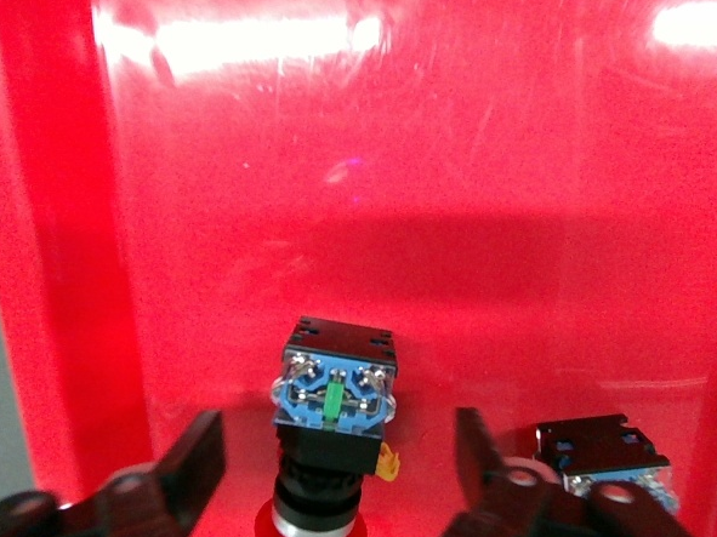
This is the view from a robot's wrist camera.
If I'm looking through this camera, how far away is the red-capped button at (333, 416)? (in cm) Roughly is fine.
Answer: 14
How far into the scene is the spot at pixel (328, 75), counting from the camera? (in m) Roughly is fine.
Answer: 0.14
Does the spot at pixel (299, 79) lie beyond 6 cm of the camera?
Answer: Yes
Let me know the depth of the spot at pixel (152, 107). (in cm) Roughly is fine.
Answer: 15
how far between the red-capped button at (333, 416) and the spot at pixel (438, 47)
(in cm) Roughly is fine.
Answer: 11
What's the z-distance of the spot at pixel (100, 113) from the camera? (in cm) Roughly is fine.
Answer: 14
